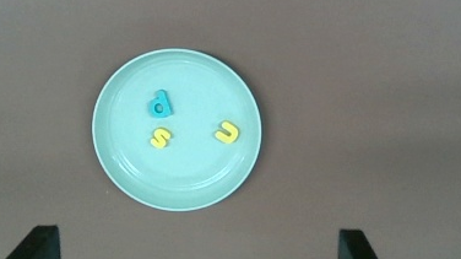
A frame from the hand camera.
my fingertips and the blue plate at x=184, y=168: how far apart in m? approximately 0.430 metres
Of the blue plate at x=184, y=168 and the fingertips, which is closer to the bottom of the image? the fingertips
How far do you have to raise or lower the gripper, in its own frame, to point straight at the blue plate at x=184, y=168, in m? 0.114 metres down
